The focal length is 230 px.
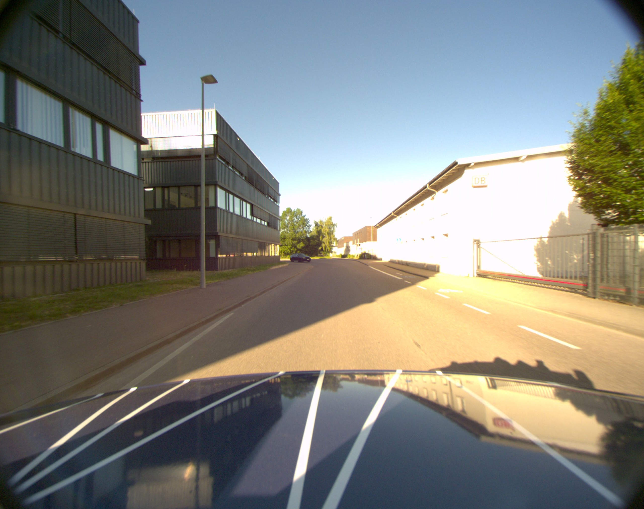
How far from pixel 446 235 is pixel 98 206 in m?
18.7

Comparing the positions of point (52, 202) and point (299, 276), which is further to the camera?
point (299, 276)

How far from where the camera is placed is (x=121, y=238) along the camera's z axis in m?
8.82

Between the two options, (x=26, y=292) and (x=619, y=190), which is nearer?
(x=619, y=190)

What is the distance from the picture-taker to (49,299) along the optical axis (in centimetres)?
669

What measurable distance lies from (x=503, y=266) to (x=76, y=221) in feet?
63.3

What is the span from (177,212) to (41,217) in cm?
998

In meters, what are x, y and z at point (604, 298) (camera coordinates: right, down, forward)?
(8.14, 1.20, 6.54)

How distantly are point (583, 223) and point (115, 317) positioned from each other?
2121 centimetres

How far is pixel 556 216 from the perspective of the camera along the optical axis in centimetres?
1265

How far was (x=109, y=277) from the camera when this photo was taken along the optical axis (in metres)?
8.45

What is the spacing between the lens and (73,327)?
504cm

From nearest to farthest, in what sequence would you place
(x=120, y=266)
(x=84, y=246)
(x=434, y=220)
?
(x=84, y=246), (x=120, y=266), (x=434, y=220)

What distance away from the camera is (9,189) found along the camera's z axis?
593cm

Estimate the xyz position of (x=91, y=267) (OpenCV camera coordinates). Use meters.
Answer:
(-8.04, 0.36, 7.85)

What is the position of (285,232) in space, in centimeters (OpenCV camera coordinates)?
(-1026, -656, 6107)

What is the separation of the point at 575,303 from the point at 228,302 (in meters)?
10.8

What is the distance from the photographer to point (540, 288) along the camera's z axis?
31.5ft

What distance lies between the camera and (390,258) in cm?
3277

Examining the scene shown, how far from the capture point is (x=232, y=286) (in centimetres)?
1099

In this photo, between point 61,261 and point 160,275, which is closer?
point 61,261

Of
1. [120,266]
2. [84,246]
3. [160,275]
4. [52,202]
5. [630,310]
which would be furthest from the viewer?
[160,275]

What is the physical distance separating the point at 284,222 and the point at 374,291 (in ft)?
175
